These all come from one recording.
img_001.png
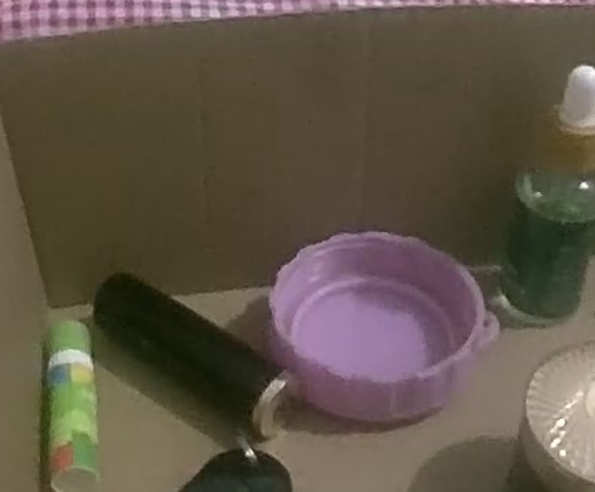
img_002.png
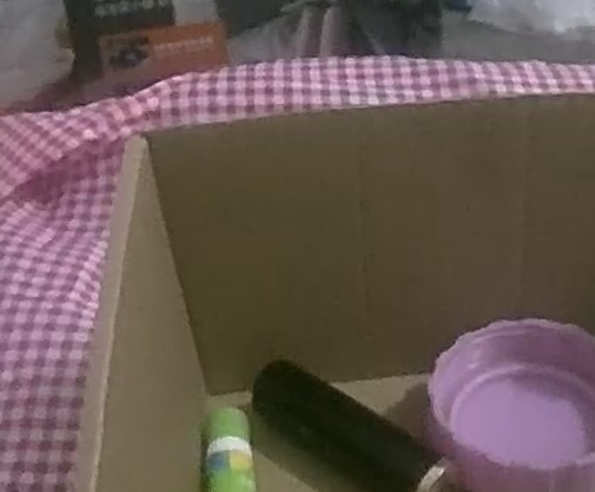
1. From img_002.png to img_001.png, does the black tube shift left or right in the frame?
Left.
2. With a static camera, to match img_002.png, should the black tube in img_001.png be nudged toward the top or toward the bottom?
Toward the bottom.
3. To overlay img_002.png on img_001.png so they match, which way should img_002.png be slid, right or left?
Left.
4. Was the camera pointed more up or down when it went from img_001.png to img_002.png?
Up.
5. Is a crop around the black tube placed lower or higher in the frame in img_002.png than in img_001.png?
Lower.
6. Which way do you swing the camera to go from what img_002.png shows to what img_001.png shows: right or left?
Right.
